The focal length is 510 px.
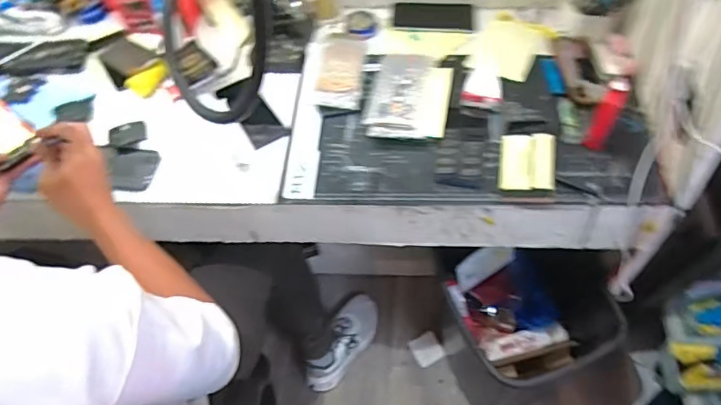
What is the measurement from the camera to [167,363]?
0.546m

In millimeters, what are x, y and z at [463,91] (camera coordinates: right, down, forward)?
(174, -186, 863)

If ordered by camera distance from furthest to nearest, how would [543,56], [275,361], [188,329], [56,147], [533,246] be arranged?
[275,361], [543,56], [533,246], [56,147], [188,329]

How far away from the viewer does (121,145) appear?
87.1cm

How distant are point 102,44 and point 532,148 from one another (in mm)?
788

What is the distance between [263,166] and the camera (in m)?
0.822

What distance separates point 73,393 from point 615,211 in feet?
2.270

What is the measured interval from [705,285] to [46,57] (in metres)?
1.362

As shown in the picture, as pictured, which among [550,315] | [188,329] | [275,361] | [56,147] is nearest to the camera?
[188,329]

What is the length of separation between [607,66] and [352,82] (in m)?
0.441

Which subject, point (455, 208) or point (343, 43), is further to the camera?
point (343, 43)

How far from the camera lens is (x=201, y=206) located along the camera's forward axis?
79.2 cm

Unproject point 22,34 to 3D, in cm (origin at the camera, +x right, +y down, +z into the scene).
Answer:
(-62.5, -31.1, 103.7)

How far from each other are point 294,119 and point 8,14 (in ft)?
1.967

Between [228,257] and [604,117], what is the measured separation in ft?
2.327

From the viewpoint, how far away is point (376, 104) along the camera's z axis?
0.829m

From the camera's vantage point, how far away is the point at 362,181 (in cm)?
78.8

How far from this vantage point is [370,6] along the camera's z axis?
99.1cm

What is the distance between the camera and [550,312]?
1.124m

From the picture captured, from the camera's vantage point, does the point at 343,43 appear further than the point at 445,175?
Yes

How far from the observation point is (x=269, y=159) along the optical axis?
82.5 cm

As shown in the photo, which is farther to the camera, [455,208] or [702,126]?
[455,208]

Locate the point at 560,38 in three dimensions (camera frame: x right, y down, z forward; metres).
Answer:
(0.358, -0.293, 0.905)
